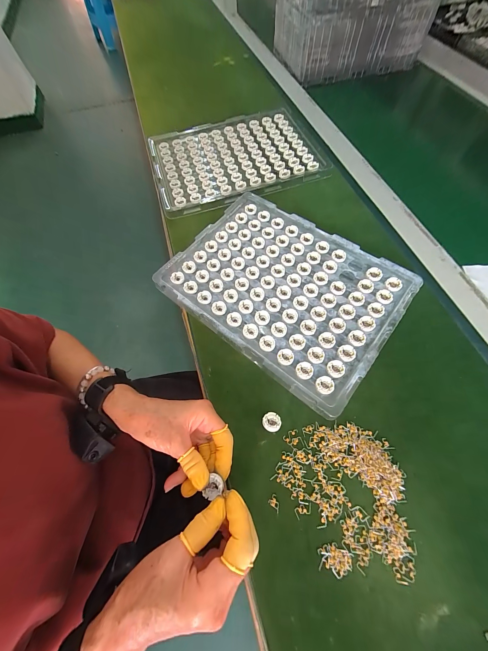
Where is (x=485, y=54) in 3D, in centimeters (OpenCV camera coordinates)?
(70.2, -78.6, 68.6)

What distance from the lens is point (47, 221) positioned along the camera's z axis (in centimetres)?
151.6

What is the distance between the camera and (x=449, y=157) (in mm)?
872

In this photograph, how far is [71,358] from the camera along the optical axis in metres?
0.322

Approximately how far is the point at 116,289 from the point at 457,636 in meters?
1.682

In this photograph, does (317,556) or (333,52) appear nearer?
(317,556)

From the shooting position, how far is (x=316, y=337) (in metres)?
0.339

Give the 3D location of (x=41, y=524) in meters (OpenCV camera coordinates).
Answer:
(-0.174, 0.171, 0.203)

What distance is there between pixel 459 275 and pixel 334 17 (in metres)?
0.679

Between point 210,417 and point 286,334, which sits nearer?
point 210,417

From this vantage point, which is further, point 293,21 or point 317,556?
point 293,21

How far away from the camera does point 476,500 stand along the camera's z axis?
258 mm

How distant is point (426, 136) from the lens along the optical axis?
2.707ft

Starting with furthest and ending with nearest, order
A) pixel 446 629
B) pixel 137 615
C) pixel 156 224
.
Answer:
pixel 156 224 > pixel 446 629 > pixel 137 615

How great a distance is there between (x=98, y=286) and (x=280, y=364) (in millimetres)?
1513

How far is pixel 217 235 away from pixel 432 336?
37.2cm

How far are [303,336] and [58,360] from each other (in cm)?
33.5

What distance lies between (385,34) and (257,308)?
0.833 m

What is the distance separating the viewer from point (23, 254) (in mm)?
1411

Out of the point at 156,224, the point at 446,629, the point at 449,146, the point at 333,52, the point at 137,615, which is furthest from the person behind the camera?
the point at 156,224

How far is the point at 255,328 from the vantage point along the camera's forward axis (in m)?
0.348

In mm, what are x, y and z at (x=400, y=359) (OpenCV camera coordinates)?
(215, 46, 325)

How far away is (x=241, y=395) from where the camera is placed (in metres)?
0.319
